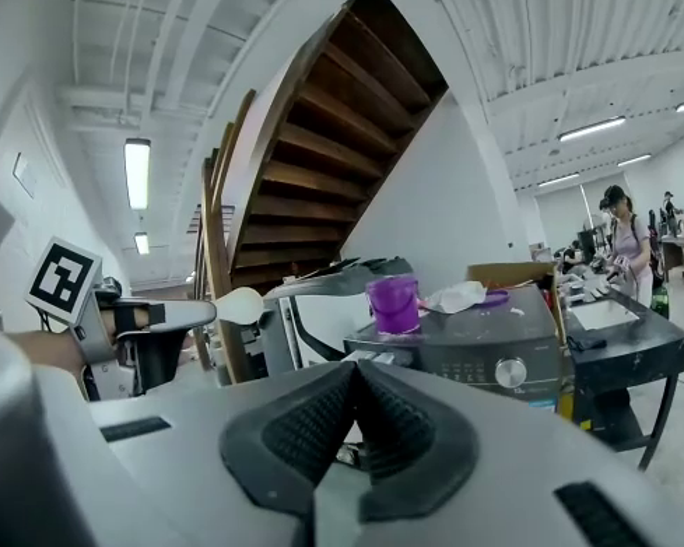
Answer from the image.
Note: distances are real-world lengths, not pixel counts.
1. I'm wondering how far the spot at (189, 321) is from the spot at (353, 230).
2.22 m.
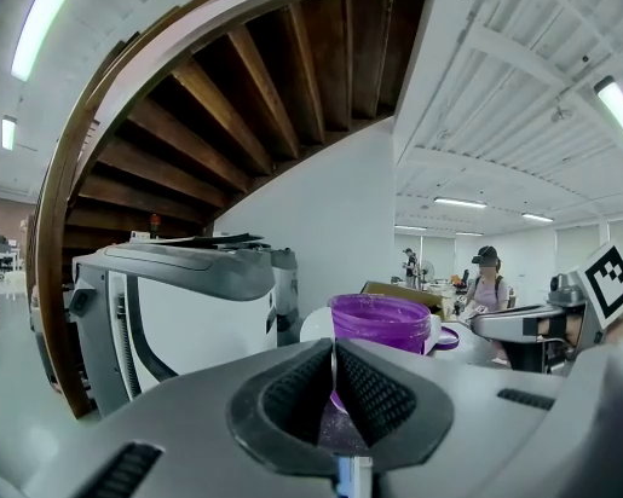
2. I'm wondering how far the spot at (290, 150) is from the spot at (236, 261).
1.30 m.
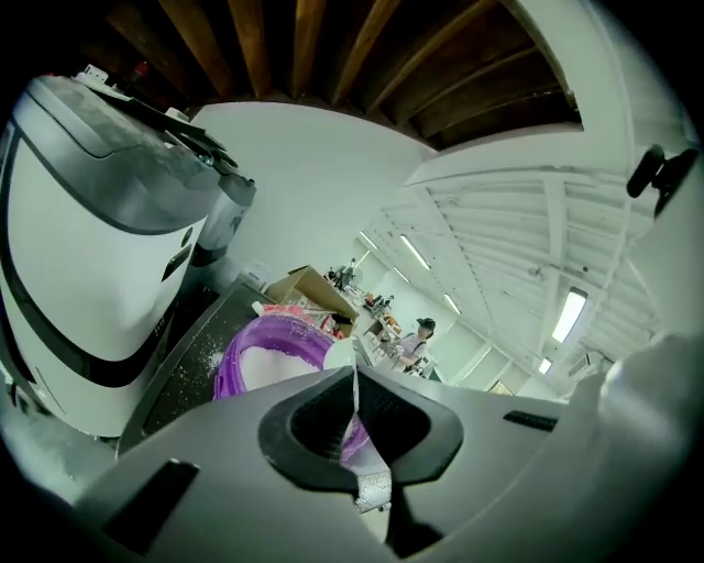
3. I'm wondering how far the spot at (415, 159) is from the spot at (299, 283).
1.52 m.
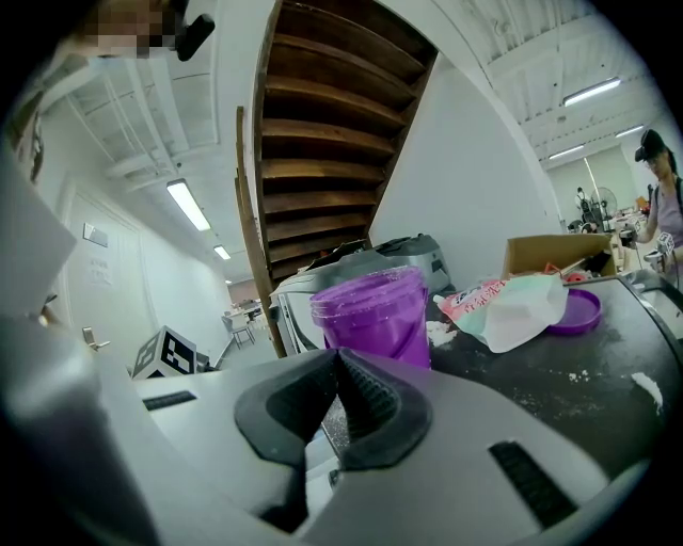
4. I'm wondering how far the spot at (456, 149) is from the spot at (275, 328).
2.22 m.
